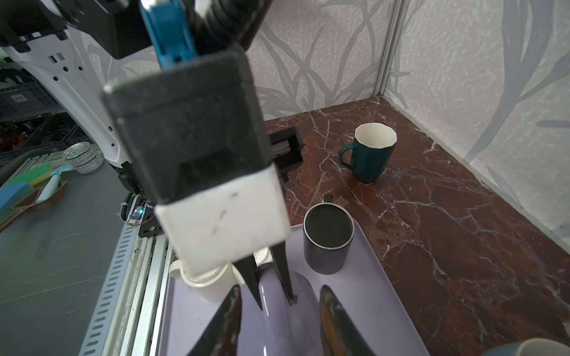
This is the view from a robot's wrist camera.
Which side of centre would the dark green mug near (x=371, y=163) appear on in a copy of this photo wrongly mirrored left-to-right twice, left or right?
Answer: right
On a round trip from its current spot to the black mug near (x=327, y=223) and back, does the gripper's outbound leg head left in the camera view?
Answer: no
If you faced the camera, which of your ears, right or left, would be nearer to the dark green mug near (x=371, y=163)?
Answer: left
